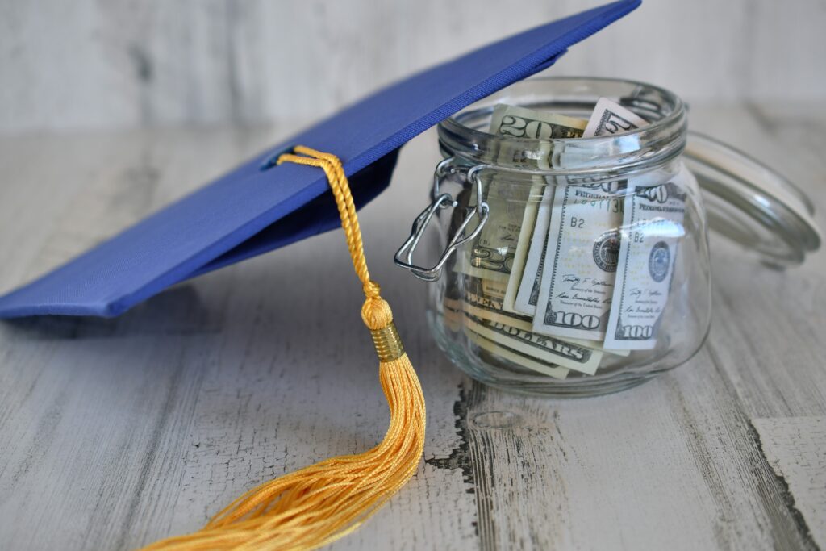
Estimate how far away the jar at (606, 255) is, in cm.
54.1
